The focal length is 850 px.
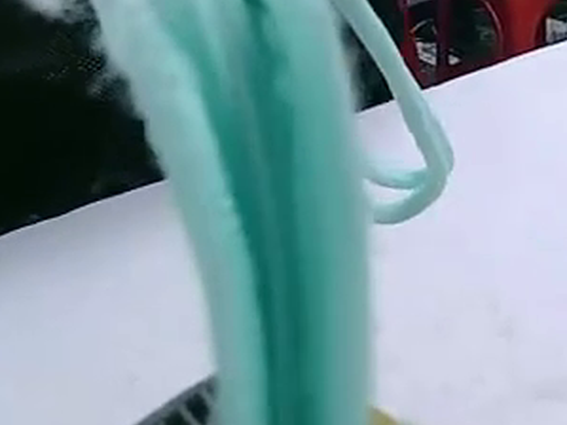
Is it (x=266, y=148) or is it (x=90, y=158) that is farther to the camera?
(x=90, y=158)

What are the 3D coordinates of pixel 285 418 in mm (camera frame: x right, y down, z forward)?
(0, 32, 131)

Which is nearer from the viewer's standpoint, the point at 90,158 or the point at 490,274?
the point at 490,274

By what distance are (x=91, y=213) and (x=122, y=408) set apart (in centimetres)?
17.5

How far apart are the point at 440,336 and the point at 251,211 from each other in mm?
258

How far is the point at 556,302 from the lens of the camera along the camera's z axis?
1.228 feet

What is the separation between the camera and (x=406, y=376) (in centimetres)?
35.0

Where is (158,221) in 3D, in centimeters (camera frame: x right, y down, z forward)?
(-7.1, 0.5, 48.9)

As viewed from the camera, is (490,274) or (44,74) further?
(44,74)

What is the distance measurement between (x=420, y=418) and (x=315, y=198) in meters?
0.227

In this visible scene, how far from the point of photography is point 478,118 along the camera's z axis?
0.532 meters

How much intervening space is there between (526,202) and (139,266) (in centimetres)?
20.6

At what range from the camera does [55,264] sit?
18.42 inches

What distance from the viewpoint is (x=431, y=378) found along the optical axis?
0.347m

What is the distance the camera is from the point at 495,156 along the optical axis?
48.9cm

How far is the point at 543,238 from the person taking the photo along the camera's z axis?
1.361 ft

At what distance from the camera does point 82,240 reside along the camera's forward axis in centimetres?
48.4

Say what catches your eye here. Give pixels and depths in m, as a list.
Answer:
- pouch (275, 317): 0.129 m
